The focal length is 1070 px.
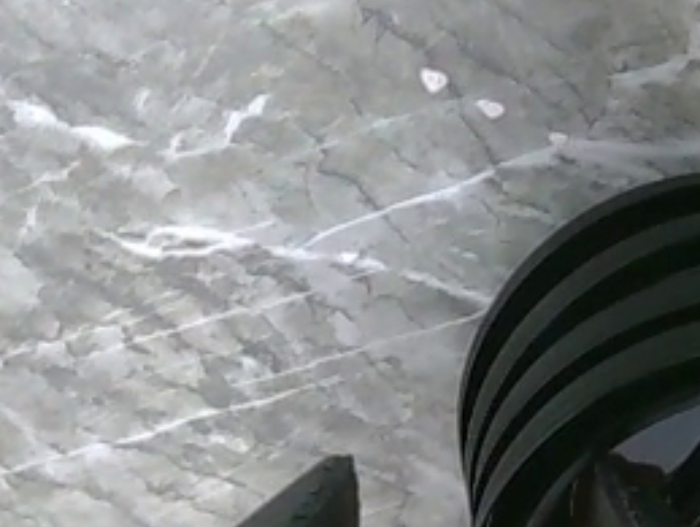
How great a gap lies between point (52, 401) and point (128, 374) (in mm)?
16

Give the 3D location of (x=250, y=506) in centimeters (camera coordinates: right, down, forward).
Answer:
(-2.0, 5.0, 21.9)

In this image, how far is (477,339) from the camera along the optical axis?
17.5cm

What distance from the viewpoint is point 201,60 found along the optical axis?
7.11 inches

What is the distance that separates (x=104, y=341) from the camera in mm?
203

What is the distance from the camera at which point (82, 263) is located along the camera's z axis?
197 millimetres

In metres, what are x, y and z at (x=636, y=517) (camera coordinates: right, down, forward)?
(0.031, 0.028, 0.112)

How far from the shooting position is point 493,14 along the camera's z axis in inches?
6.90

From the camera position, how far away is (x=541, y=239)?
0.192 meters

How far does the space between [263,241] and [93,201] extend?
0.029 metres

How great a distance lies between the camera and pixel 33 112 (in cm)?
18.5

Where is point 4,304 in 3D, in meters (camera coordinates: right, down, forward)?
(-0.061, 0.008, 0.201)

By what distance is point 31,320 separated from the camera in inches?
7.95

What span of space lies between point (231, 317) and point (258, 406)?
0.020m

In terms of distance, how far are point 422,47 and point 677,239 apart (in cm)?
5.5

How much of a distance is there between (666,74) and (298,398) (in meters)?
0.091

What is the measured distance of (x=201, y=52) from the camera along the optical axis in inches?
7.08
